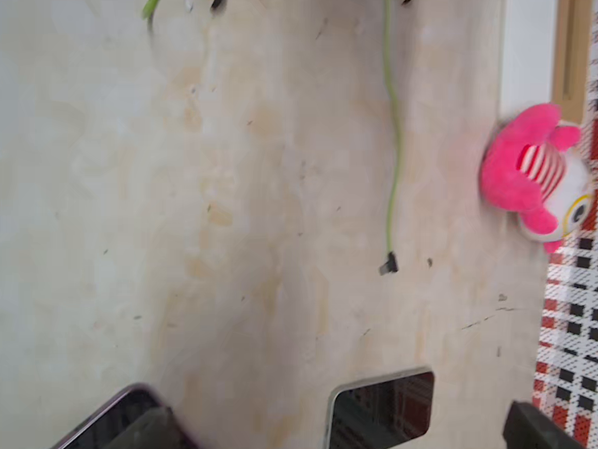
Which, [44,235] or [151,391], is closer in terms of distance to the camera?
[44,235]

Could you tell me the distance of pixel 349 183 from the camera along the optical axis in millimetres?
313

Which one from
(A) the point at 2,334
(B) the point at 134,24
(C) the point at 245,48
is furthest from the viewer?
(C) the point at 245,48

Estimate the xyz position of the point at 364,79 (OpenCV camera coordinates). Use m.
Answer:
(0.061, -0.122, 0.315)

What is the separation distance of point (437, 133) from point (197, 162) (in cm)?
26.2

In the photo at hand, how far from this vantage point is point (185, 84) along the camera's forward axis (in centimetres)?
23.7

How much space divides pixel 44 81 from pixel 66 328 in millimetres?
126

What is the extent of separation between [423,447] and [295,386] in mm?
226

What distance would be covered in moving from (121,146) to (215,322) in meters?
0.123

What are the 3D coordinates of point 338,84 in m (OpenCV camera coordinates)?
(0.036, -0.111, 0.300)

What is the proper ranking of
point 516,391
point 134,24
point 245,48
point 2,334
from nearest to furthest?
point 2,334 < point 134,24 < point 245,48 < point 516,391

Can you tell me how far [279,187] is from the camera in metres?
0.277

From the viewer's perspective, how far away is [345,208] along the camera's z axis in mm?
313

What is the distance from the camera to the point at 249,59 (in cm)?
25.8

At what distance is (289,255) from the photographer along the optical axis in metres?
0.286

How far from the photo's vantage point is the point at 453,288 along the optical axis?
16.15 inches

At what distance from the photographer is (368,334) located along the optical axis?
1.111 ft

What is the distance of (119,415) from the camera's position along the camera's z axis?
22.4cm

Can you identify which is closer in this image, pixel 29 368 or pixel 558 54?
pixel 29 368

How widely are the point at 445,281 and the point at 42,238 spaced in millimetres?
377

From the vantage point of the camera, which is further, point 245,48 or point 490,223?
point 490,223

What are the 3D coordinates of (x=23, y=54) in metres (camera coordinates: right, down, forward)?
(-0.138, -0.080, 0.196)

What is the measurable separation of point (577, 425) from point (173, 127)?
0.731 metres
